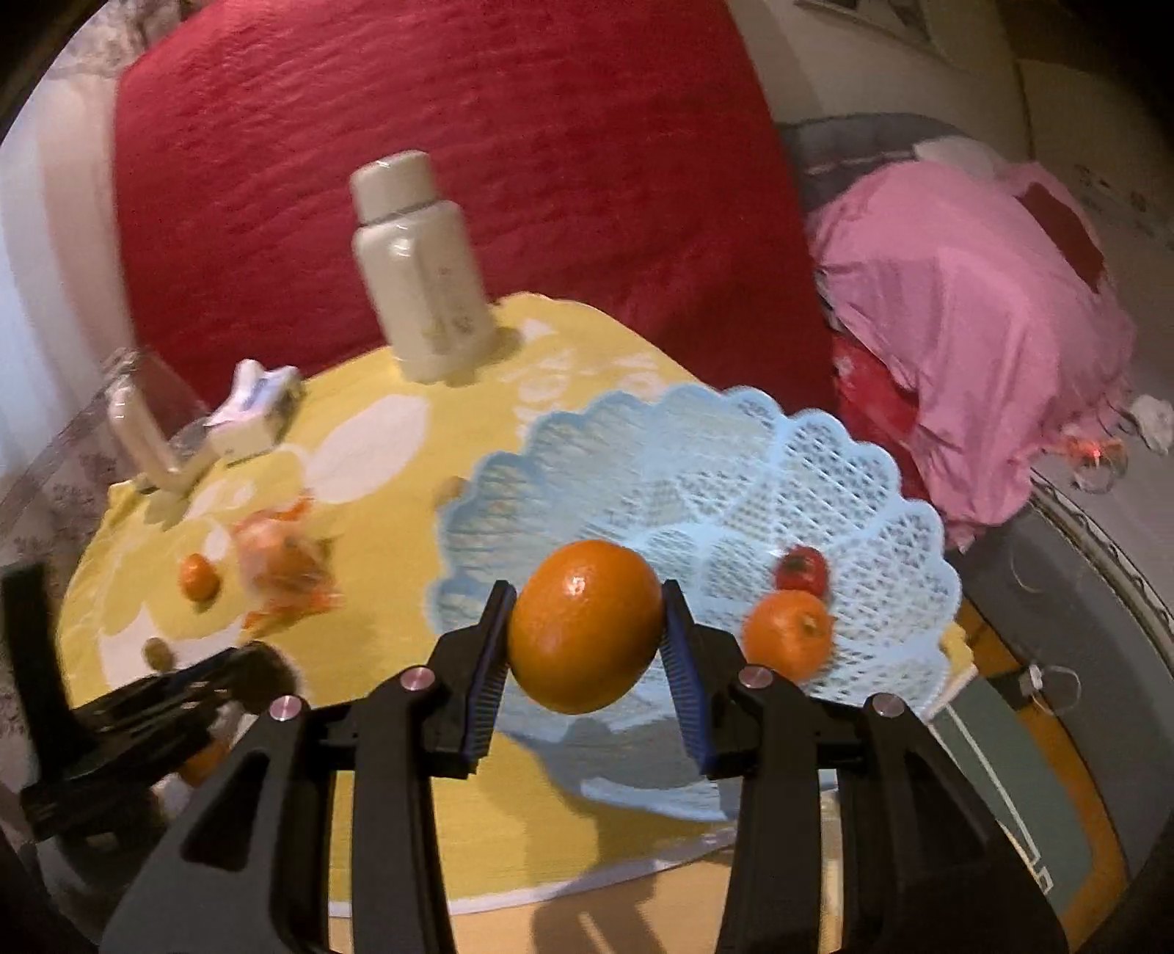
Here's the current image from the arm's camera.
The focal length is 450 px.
- Working rightmost-first in the camera view, which should be grasped before the other, the small red fruit at (x=800, y=568) or the orange at (x=588, y=617)?
- The small red fruit
- To reach the small red fruit at (x=800, y=568) from the image centre, should the gripper move away from or towards the image's left edge?
- Away from
